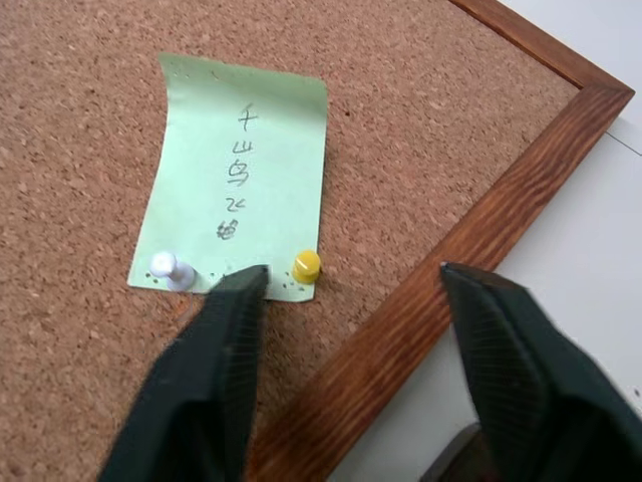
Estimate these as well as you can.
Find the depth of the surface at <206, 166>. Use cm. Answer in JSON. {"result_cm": 12.4}
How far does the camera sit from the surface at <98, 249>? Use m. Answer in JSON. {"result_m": 0.108}
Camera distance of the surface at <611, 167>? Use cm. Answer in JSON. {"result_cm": 16.3}
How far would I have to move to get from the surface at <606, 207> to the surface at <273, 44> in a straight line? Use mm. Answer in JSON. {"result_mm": 146}
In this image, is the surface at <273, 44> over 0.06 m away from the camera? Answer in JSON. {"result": true}
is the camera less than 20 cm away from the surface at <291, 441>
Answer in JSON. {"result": true}
